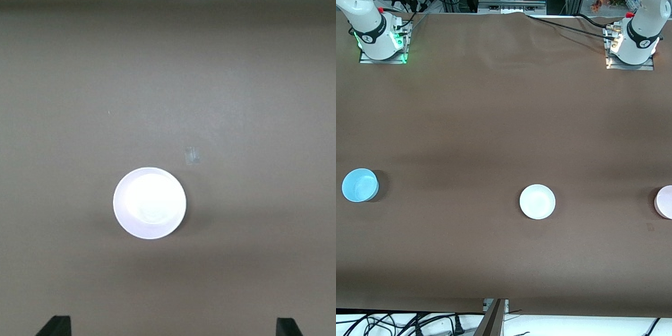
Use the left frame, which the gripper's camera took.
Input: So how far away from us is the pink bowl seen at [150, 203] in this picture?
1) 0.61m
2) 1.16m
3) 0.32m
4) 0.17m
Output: 1
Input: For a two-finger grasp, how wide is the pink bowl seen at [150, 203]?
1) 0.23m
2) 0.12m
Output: 2
